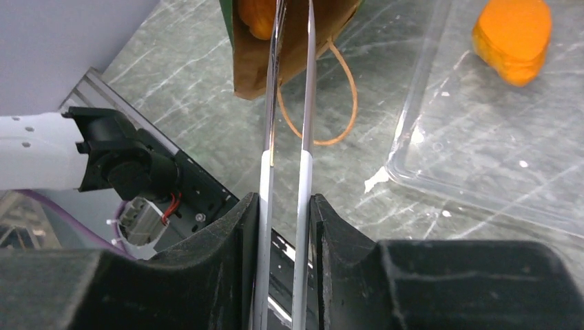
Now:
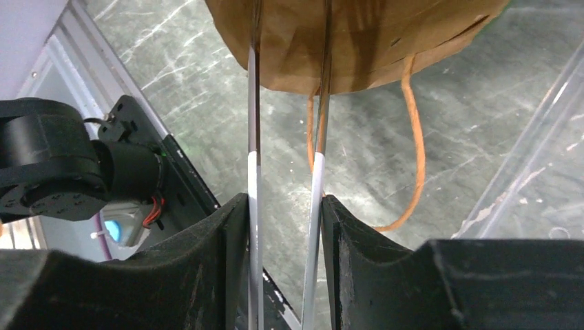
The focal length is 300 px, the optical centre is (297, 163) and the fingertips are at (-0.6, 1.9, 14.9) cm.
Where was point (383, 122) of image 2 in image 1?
[331, 109]
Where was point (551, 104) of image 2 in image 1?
[416, 83]
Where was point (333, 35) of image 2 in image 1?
[289, 58]
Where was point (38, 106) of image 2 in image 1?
[114, 112]
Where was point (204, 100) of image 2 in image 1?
[207, 121]
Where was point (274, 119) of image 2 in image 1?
[261, 123]
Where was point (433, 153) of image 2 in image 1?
[363, 121]
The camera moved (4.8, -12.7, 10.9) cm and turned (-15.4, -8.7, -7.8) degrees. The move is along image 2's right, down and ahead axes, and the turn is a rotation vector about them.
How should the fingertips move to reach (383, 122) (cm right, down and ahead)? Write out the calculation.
Match in image 1: (331, 109)
Lens distortion: small
Corrected for the turn = (331, 109) rotated by (15.4, 8.7, 7.8) degrees = (398, 25)
Shift in y = 25 - 122 = -97 px
Pixels from centre = 25 - 163 = -138 px
Depth = (focal length * move down - pixels from centre * move ahead) / shift = (300 * (-12.7) - (-138) * 10.9) / (-97) = (-3810 - (-1504.2)) / (-97) = -2305.8 / (-97) = 23.8 cm
Right of the camera = (x - centre x) * depth / focal length = (383 - 297) * 23.8 / 300 = 6.8 cm
Down from the camera = (y - centre y) * depth / focal length = (122 - 163) * 23.8 / 300 = -3.3 cm
Offset = (right, down, depth) - fingertips = (6.8, -3.3, 23.8) - (-0.6, 1.9, 14.9) = (7.4, -5.2, 8.9) cm
If I closed now, would that point be between the fingertips? no
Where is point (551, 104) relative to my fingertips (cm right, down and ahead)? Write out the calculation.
Match in image 1: (416, 83)
Lens distortion: small
Corrected for the turn = (416, 83) rotated by (15.4, 8.7, 7.8) degrees = (509, 1)
Shift in y = 1 - 104 = -103 px
Pixels from centre = 1 - 163 = -162 px
Depth = (focal length * move down - pixels from centre * move ahead) / shift = (300 * (-12.7) - (-162) * 10.9) / (-103) = (-3810 - (-1765.8)) / (-103) = -2044.2 / (-103) = 19.8 cm
Right of the camera ≈ 17.1 cm
Down from the camera ≈ -3.9 cm
Offset = (right, down, depth) - fingertips = (17.1, -3.9, 19.8) - (-0.6, 1.9, 14.9) = (17.7, -5.8, 4.9) cm
If I closed now, would that point be between the fingertips? no
